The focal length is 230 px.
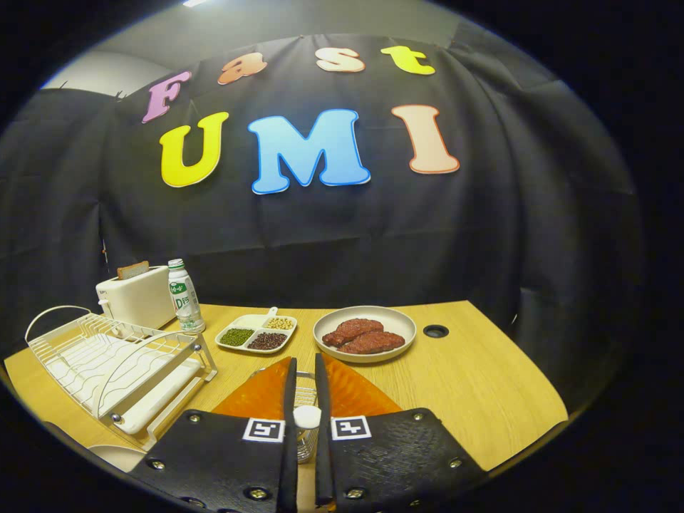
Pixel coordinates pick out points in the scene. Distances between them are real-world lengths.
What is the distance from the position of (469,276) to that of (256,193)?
28.11 inches

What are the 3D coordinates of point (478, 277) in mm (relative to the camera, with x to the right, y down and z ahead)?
(443, 71, 658)

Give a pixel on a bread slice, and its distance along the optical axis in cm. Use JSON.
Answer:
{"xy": [132, 269], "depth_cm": 40.5}

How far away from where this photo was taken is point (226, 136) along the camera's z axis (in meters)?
0.601

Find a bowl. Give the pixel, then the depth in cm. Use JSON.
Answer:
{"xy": [365, 333], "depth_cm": 41.4}

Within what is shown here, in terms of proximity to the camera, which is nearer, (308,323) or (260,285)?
(308,323)

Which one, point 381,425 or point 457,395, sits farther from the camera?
point 457,395

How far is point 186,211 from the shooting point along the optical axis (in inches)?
24.91

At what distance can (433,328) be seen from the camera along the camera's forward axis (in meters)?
0.445

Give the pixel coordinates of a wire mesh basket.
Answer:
(306, 395)

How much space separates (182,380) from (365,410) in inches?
12.56

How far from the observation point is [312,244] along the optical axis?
25.85 inches

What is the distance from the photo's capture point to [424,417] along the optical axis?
0.203ft

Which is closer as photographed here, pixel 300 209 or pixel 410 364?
pixel 410 364

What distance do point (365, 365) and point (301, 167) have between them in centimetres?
59.3

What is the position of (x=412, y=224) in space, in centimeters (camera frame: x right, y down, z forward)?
(20.5, -10.7, 64.5)

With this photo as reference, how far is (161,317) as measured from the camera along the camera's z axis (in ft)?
1.406

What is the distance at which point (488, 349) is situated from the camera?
1.089 ft

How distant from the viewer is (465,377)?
272 millimetres

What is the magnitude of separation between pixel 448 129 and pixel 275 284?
2.621 ft

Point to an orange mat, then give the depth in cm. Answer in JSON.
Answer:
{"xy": [356, 395], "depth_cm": 8.8}
